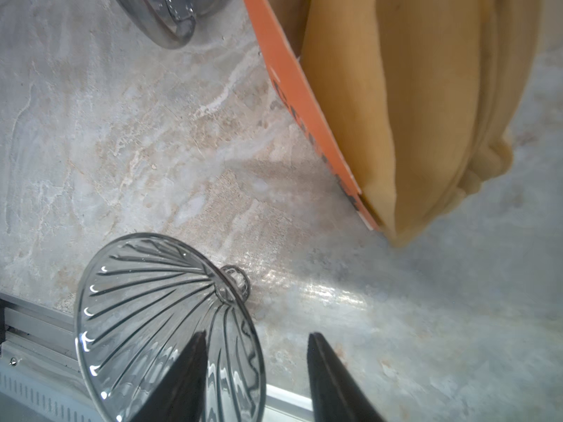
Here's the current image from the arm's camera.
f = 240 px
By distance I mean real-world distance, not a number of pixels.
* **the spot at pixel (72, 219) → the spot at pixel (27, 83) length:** 14.8 cm.
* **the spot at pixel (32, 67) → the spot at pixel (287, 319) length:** 34.5 cm.
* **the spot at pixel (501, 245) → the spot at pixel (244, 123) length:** 17.2 cm.
